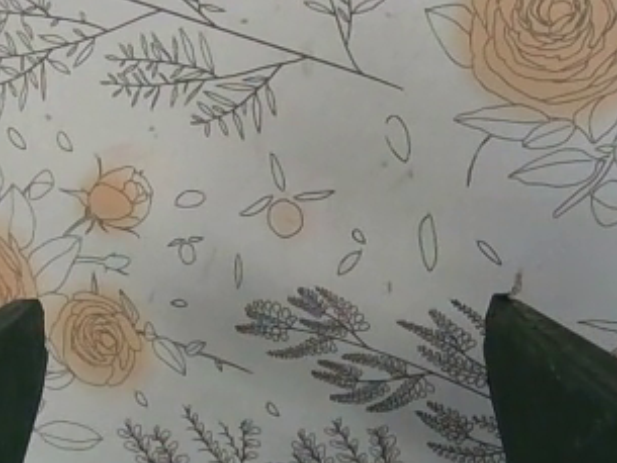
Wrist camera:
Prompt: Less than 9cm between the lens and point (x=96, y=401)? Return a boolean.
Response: false

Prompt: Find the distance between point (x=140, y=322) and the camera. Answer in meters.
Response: 0.209m

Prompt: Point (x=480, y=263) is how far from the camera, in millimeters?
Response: 180mm

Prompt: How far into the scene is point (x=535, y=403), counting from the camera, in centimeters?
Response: 12.3cm

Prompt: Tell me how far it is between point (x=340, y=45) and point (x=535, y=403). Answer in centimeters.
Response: 9.5cm

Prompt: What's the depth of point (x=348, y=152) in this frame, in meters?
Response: 0.186m

